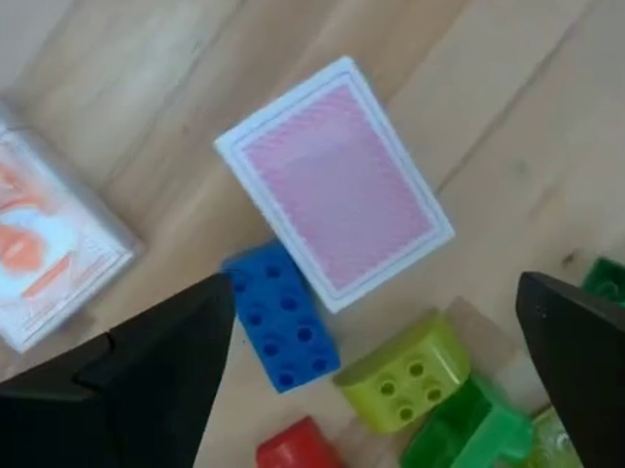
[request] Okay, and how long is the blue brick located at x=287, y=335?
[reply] Roughly 6.4 cm
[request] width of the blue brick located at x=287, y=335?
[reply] Roughly 3.1 cm
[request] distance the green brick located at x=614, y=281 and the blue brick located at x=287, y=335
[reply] Roughly 15.6 cm
